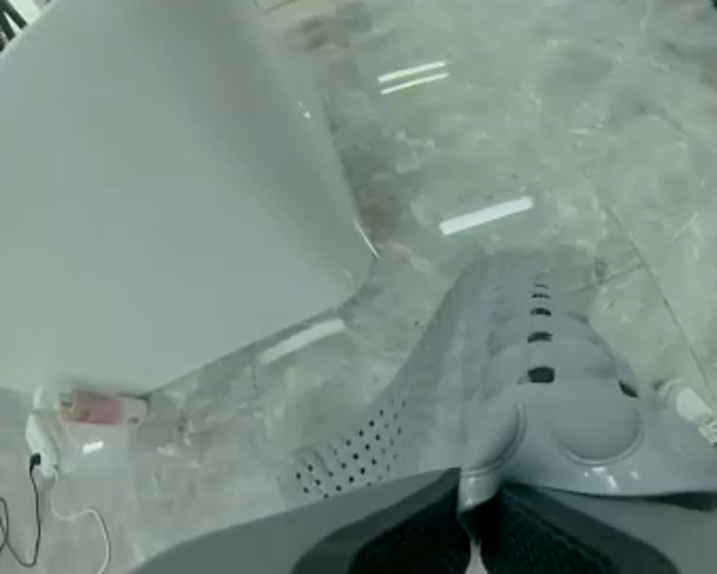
farther-by the spot at pixel (326,88) vs the spot at pixel (547,141): 325mm
further back: the spot at pixel (415,326) or the spot at pixel (186,241): the spot at pixel (415,326)
Distance (the spot at pixel (415,326), the spot at pixel (547,141)): 554mm
range offset the spot at pixel (345,66) behind the spot at pixel (439,186): 321mm
3D distance between the spot at pixel (171,309) and the spot at pixel (326,88): 824mm
the spot at pixel (171,309) depth: 504mm
the spot at pixel (345,66)–the spot at pixel (439,186) distance: 650mm
